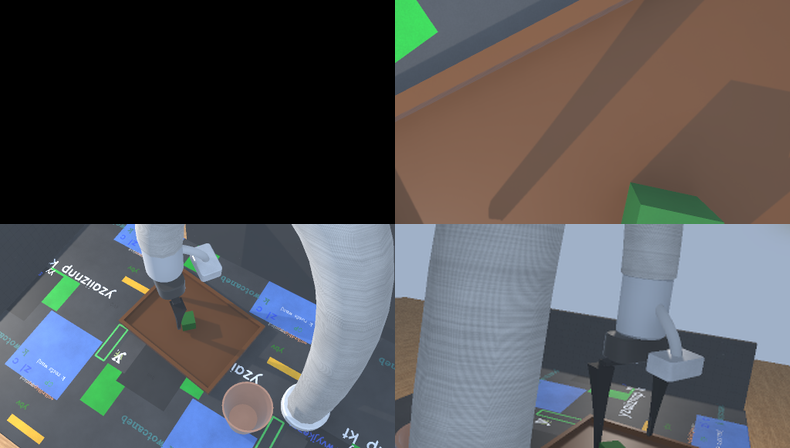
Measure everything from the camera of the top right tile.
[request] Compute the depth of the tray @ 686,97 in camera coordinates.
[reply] 5.6 inches
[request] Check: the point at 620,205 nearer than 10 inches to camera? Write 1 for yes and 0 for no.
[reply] 1
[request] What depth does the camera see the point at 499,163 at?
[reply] 5.6 inches
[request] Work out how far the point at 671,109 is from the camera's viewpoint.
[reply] 5.6 inches
